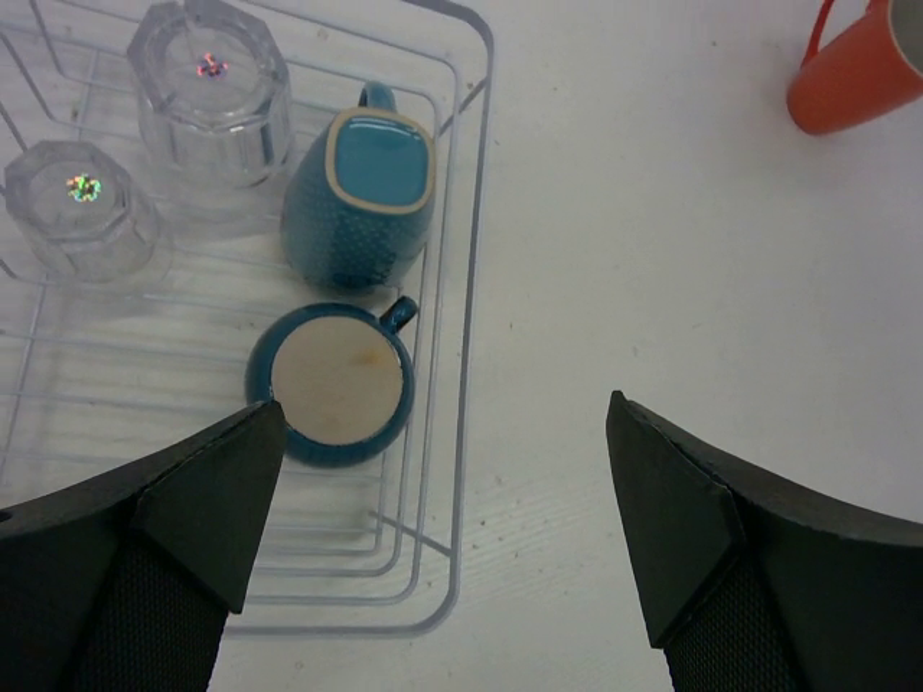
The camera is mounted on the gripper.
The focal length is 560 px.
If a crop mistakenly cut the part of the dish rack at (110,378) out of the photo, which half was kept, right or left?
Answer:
Right.
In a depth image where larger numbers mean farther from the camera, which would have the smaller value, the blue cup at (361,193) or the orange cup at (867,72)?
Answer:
The blue cup.
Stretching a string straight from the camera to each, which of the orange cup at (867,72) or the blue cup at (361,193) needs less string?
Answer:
The blue cup.
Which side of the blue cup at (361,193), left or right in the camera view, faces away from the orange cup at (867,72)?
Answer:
Left.
